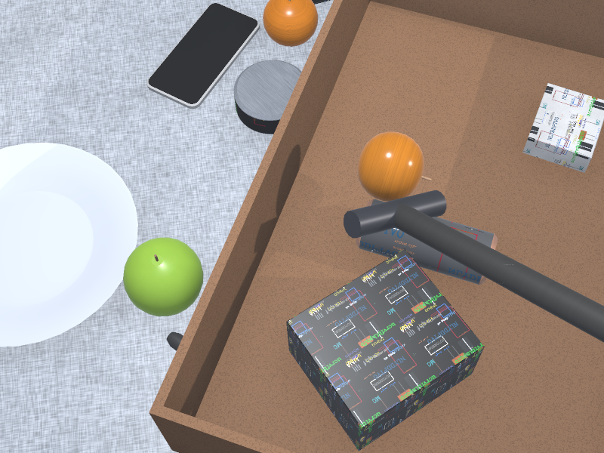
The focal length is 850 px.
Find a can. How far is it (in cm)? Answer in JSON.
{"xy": [264, 93], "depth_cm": 94.6}
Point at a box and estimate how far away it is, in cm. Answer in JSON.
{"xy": [383, 347], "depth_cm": 75.2}
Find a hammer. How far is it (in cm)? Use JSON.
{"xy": [476, 257], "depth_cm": 73.6}
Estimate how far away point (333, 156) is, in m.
0.942
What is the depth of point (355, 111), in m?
0.971
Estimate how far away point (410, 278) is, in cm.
78.5
